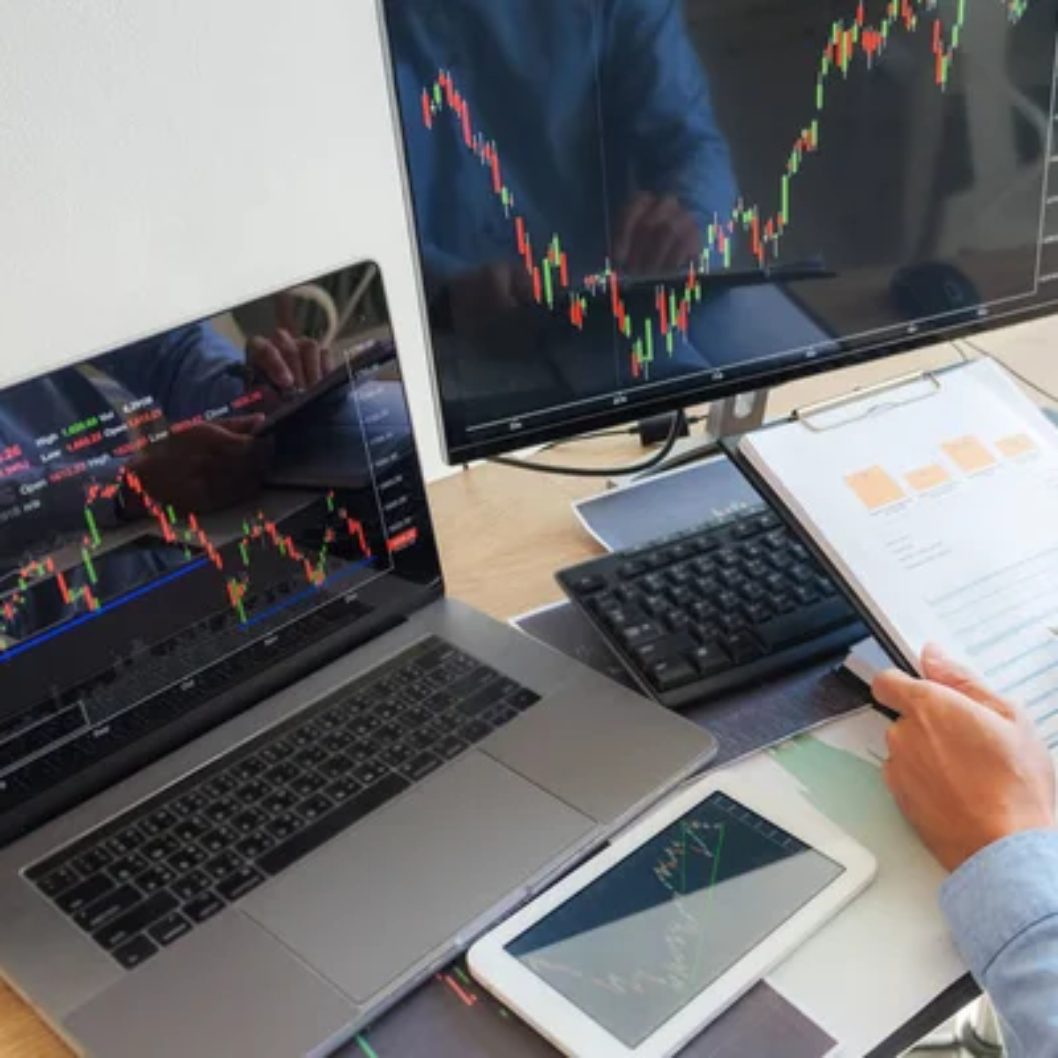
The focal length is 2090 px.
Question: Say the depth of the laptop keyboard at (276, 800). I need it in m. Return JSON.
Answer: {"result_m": 1.040}

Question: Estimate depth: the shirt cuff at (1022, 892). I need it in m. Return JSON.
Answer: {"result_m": 0.971}

